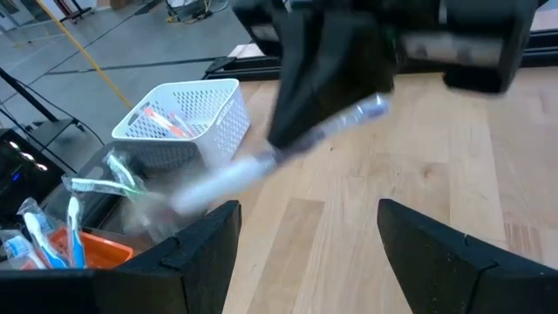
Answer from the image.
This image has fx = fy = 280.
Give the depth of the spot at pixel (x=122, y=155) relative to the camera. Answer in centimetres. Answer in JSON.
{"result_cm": 44.8}
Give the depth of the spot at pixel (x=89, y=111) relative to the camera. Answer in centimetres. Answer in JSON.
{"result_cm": 286.0}
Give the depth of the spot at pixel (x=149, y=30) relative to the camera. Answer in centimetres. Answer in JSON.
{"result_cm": 425.2}
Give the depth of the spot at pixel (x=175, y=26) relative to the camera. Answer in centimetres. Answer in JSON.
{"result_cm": 402.2}
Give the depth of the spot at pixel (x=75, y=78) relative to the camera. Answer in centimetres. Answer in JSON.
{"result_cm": 367.0}
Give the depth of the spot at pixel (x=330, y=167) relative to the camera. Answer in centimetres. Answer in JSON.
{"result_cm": 39.7}
